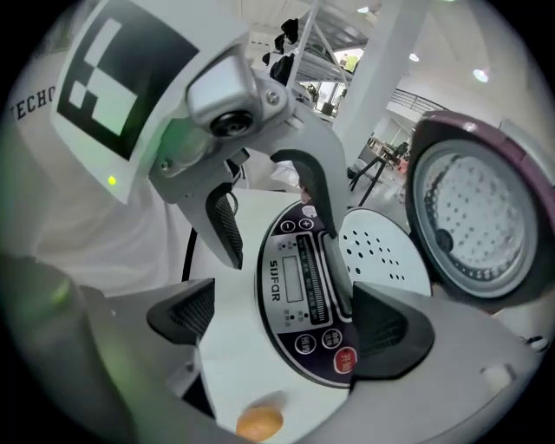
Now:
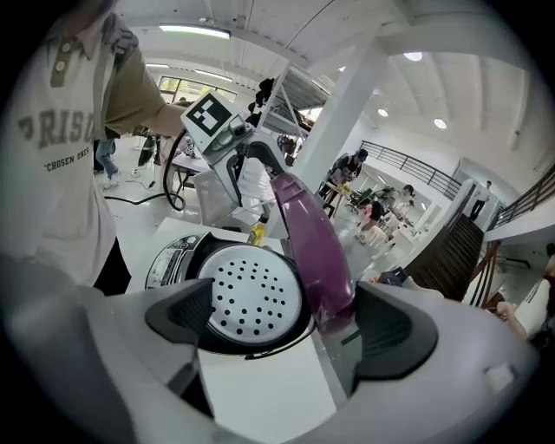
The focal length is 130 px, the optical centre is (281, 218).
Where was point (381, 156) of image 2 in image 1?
[415, 106]
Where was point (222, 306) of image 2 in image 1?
hidden
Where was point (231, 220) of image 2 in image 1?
[273, 183]
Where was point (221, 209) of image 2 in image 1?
[263, 172]
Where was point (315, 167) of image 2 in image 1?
[366, 115]
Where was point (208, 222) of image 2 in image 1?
[254, 187]
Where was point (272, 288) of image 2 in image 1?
[389, 261]
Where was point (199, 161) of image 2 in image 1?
hidden
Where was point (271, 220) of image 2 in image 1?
hidden
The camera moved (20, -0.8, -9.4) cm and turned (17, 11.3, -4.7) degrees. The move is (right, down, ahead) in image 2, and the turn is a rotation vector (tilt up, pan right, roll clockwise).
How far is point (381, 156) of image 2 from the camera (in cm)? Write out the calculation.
In image 1: (415, 106)
Lens distortion: too large to triangulate
Estimated depth ≈ 507.3 cm
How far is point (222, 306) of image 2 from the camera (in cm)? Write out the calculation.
In image 1: hidden, so can't triangulate
Estimated depth ≈ 22.7 cm
